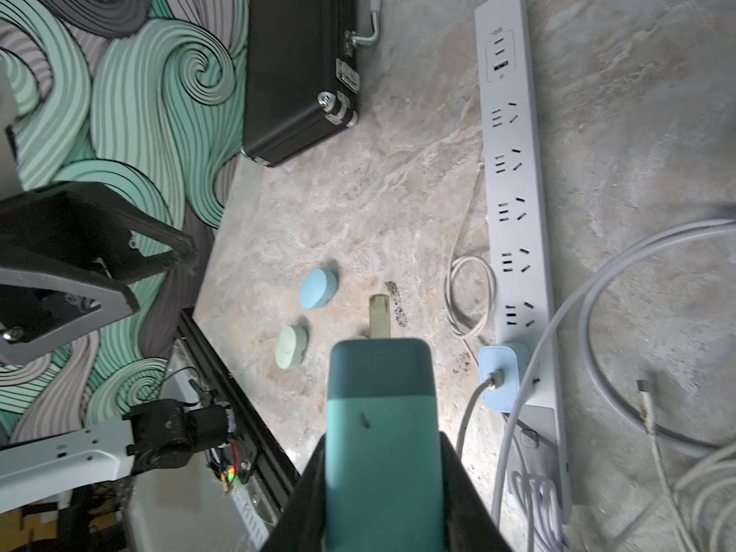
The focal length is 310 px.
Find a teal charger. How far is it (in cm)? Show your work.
Location: (384, 491)
Edges: (326, 446), (440, 445)
Size in pixels = √((440 − 326)² + (446 − 445)²) = 114 px
True size ≈ 2.6 cm
Depth = focal length × true size ÷ size in pixels = 310 × 2.6 ÷ 114 = 7.1 cm
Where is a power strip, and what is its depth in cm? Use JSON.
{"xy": [513, 179], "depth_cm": 27.6}
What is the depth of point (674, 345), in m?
0.221
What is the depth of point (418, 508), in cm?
6.7
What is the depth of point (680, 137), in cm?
23.4
